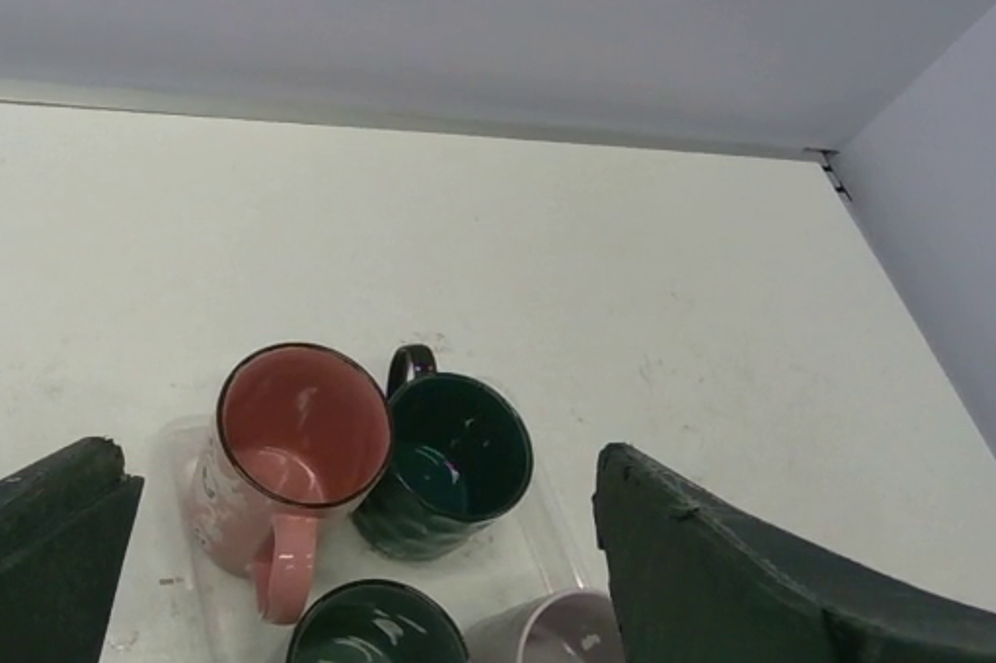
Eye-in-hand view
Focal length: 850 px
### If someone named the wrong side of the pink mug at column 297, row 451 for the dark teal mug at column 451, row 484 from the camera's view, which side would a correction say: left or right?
right

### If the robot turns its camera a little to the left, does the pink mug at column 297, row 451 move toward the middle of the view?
yes

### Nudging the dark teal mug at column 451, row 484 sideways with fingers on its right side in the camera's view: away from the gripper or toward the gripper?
toward the gripper

